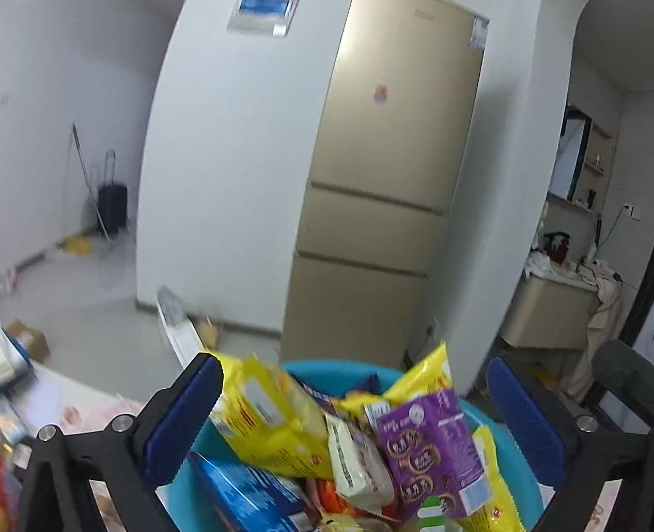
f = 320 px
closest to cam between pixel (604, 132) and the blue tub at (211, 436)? the blue tub at (211, 436)
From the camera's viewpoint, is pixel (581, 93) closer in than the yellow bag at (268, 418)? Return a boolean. false
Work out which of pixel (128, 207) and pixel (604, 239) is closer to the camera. pixel (604, 239)
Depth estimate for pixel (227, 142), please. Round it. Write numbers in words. five feet
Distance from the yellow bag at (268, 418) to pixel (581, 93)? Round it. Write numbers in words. eight feet
